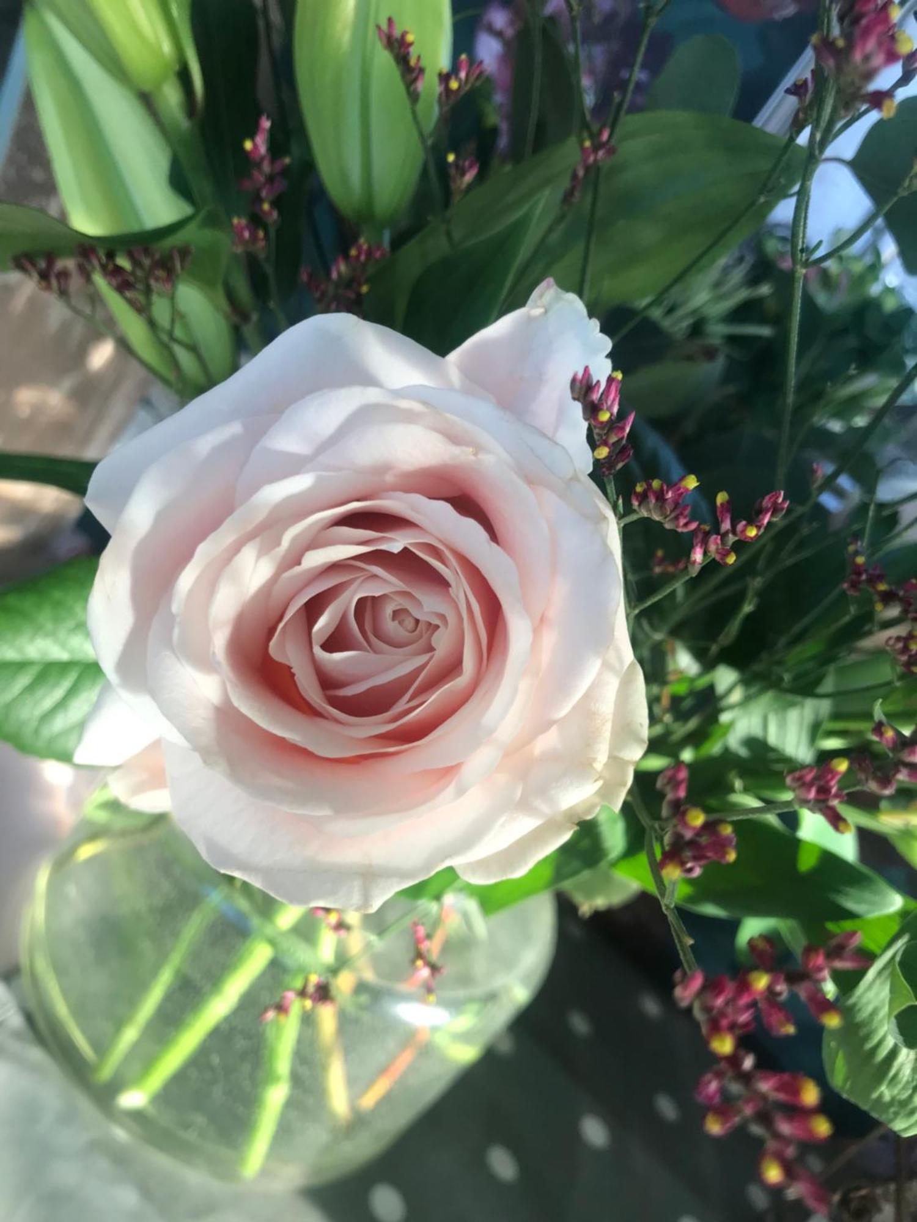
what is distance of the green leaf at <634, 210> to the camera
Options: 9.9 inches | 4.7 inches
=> 9.9 inches
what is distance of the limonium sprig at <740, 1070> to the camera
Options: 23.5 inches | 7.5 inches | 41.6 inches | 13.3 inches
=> 7.5 inches
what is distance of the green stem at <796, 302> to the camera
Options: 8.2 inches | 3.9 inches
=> 8.2 inches
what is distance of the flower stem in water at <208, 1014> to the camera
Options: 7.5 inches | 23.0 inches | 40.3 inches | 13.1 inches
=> 13.1 inches
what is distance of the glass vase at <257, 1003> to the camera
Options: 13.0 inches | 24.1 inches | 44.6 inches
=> 13.0 inches
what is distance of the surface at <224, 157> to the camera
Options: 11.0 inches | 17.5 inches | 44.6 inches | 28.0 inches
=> 11.0 inches
